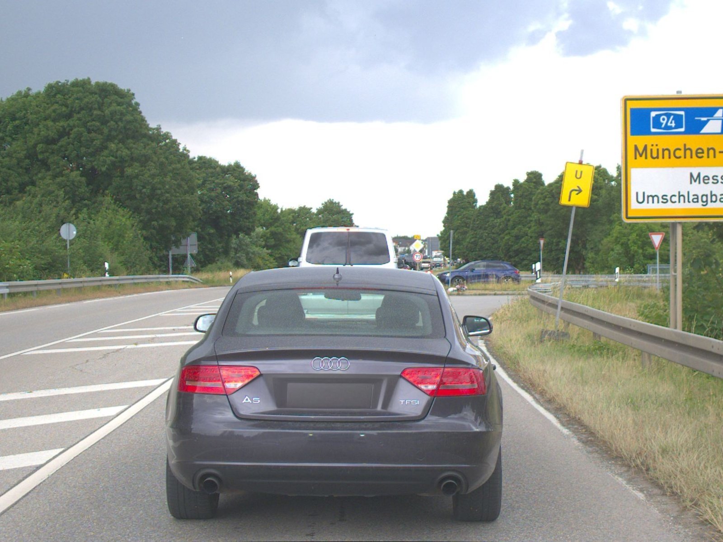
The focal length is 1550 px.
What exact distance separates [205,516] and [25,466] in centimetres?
317

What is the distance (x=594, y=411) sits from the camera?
528 inches

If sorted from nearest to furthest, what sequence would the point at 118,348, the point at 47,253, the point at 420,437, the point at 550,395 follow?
1. the point at 420,437
2. the point at 550,395
3. the point at 118,348
4. the point at 47,253

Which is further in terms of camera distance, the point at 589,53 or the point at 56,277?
the point at 56,277

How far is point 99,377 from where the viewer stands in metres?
18.2

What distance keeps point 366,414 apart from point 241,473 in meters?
0.68

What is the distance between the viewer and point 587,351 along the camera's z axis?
19636 mm

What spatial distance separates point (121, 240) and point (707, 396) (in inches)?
2562

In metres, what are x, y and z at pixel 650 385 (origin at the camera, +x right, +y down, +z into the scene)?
(2.84, 1.12, 15.28)

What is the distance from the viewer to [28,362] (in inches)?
814

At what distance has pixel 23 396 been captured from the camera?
15772 mm

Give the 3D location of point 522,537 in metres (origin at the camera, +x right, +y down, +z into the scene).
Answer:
(0.86, 1.40, 8.23)

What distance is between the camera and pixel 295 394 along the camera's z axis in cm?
748

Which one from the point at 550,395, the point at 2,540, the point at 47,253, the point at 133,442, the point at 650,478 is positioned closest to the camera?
the point at 2,540

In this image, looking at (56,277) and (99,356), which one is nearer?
(99,356)

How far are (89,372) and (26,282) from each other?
84.6ft

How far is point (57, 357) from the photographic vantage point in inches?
838

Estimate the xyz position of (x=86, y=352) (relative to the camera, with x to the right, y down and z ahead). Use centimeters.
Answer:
(-405, 120, 2279)

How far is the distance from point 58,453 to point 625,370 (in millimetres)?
7049

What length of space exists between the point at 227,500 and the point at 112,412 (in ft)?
22.6

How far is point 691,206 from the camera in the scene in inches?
721

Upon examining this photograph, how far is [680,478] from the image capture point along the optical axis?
9653 millimetres
